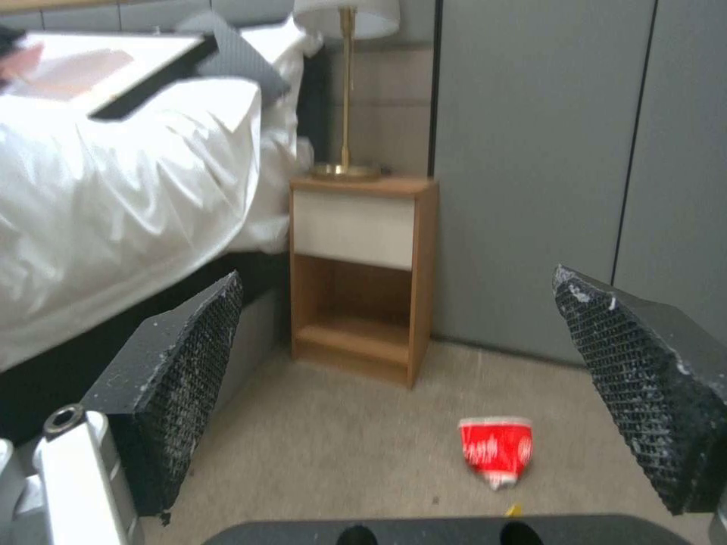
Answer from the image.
What is the depth value of point (87,109)?
0.657 m.
Could you check which is nearer to the camera, point (366,319) or the red cup at (497,450)?
The red cup at (497,450).
distance from camera to point (319,263)?
1.205 m.
